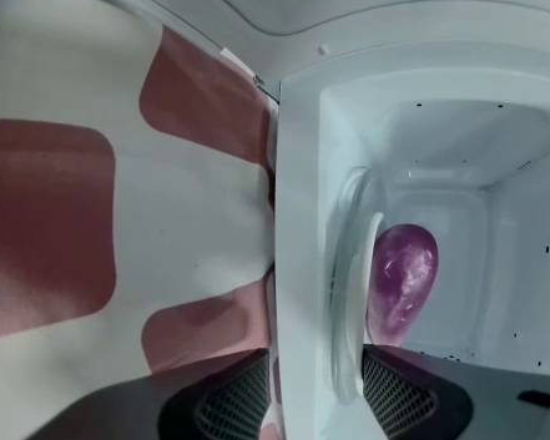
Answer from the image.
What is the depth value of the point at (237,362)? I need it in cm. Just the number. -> 7.2
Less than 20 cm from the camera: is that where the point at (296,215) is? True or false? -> True
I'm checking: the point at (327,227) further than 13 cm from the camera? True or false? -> False
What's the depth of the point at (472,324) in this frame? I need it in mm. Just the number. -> 167
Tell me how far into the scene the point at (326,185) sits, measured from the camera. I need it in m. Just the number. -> 0.098
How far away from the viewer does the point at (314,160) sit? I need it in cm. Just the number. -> 9.7
